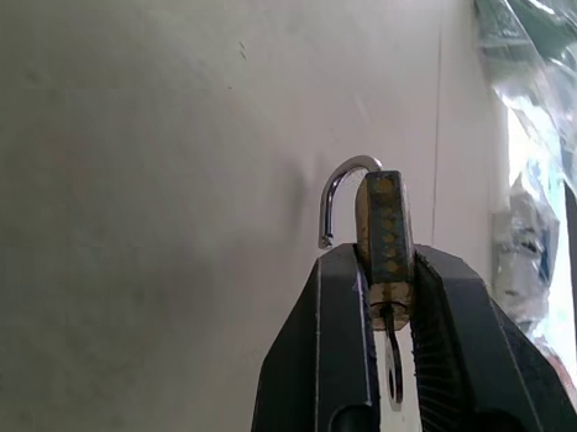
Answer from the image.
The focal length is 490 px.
Looking at this photo, would you say the spot at pixel [466, 361] is nearer to the camera than the spot at pixel [403, 265]? Answer in JSON.
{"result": true}

Taking the spot at pixel [148, 319] as the closer one, how much farther is the spot at pixel [513, 256]? (in centimetres) Answer in JSON.
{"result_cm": 33.1}

Give the 3D distance separating the spot at pixel [466, 361] and the brass padlock at [383, 240]. (in centimetres) Answer in JSON.
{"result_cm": 3.3}

is the spot at pixel [50, 82] nearer to camera compared to the brass padlock at [383, 240]
Answer in JSON.
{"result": true}

Report the depth value at the spot at pixel [246, 161]. (in centimetres) Answer in JSON.
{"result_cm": 11.6}

depth from camera for the spot at pixel [287, 410]
(in centimetres) Answer in JSON.
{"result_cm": 6.0}

